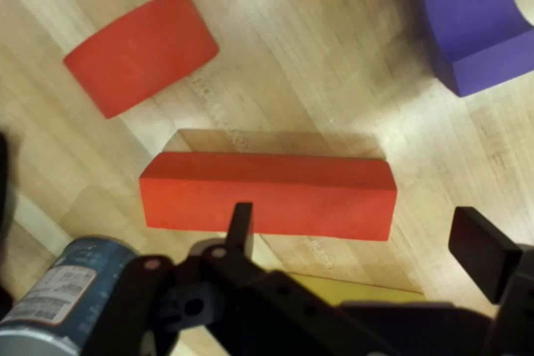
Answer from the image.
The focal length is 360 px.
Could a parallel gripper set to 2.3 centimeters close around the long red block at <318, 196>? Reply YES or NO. NO
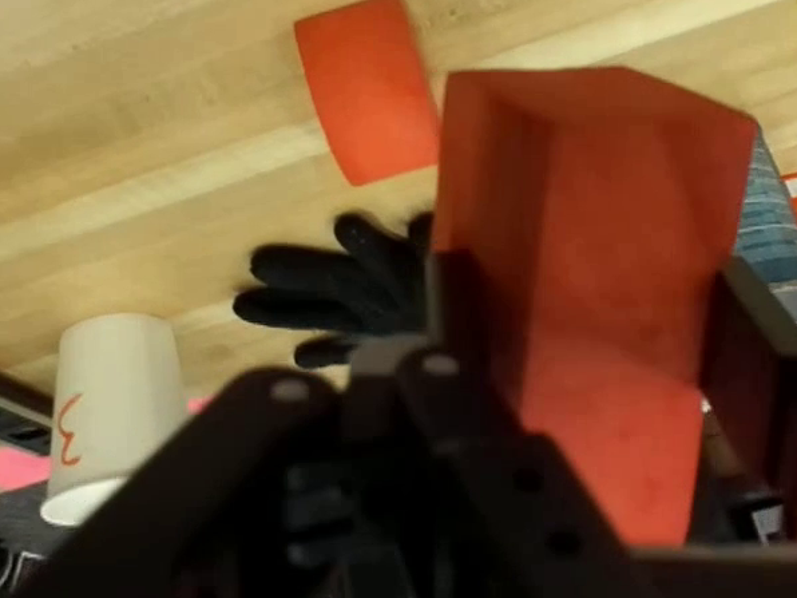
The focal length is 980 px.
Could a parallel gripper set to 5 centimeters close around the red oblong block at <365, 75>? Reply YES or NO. YES
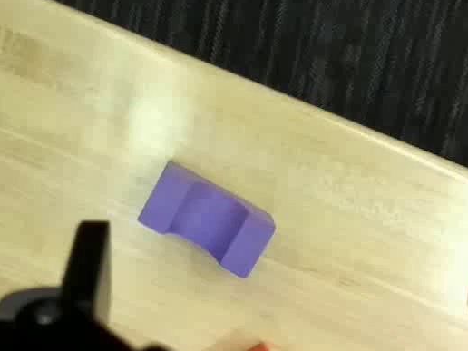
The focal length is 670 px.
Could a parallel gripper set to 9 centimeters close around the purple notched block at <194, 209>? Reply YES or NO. YES
